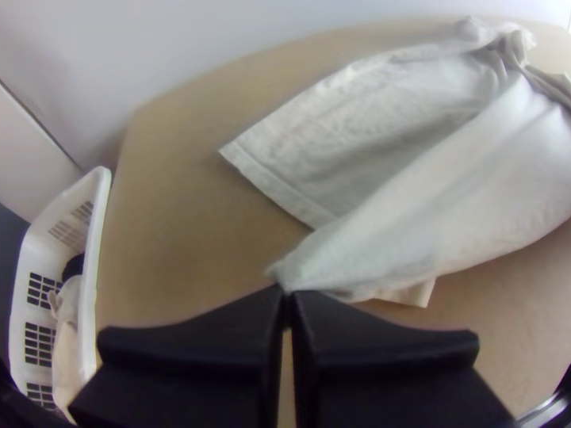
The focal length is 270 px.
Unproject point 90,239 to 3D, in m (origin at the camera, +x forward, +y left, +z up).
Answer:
(0.308, 0.269, -0.034)

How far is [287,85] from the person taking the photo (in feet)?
1.182

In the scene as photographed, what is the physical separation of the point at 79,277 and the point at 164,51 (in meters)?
0.500

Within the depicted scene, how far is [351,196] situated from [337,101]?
5.46 inches

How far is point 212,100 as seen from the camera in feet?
1.304

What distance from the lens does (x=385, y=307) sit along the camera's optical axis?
18.9 cm

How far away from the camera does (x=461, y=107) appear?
0.258m

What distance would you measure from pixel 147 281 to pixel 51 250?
494mm

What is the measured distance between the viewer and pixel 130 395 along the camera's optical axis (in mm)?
32

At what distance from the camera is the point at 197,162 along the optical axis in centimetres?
33.0

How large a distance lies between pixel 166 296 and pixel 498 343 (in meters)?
0.303

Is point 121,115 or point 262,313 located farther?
point 121,115

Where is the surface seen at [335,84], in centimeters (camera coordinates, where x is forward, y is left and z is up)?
(32.6, -6.6, 17.0)

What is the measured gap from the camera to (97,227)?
0.323 metres

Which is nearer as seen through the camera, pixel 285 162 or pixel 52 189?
pixel 285 162

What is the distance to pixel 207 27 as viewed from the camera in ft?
1.522

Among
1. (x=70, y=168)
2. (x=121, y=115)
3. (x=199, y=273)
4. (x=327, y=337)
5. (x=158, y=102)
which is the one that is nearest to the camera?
(x=327, y=337)

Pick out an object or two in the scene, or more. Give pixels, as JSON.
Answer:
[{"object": "t-shirt", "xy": [473, 182]}]
